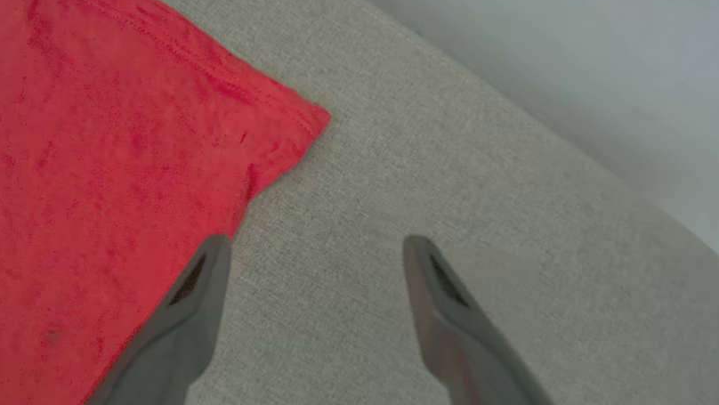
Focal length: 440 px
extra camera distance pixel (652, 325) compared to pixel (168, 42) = 6.2 cm
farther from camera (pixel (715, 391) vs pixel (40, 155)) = pixel (715, 391)
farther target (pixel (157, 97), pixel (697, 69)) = pixel (697, 69)
